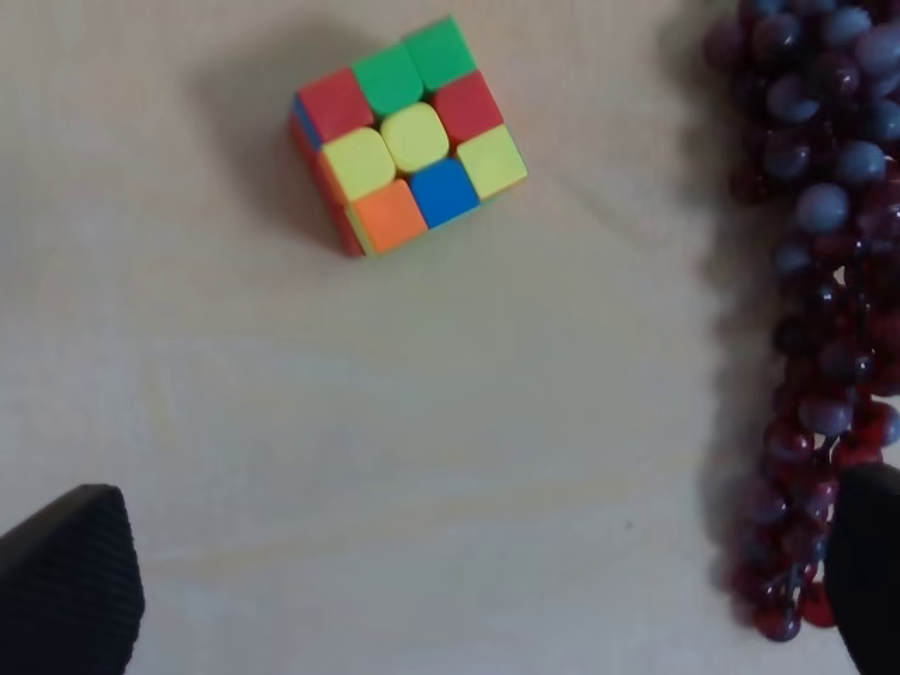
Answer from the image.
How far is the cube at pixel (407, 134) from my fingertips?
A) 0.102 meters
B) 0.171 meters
B
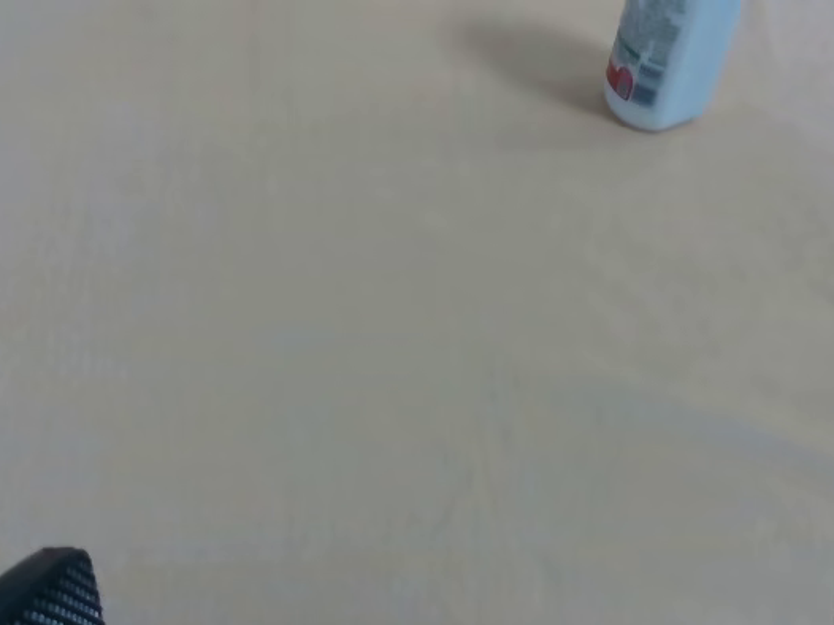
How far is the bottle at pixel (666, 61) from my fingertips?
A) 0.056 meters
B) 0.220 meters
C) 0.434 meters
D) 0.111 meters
C
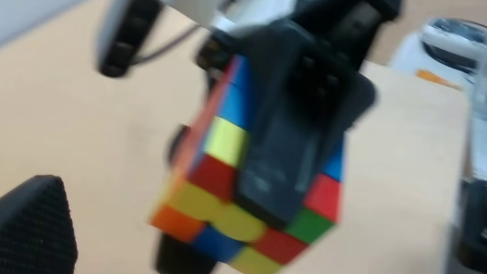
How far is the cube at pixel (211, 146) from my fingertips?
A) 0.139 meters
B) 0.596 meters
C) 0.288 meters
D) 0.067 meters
D
